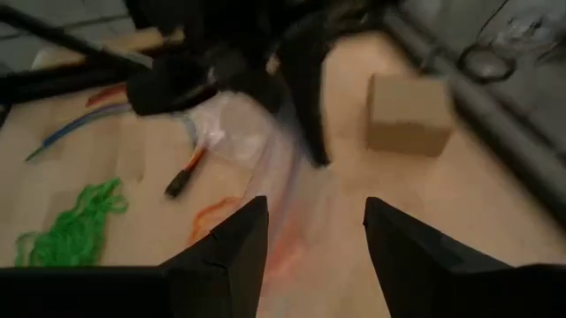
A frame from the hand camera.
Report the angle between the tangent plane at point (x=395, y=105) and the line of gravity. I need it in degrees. 89°.
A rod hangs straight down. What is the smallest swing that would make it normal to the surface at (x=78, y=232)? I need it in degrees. 21°.
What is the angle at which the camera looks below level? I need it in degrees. 53°.
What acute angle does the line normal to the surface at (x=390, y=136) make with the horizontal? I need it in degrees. 5°.
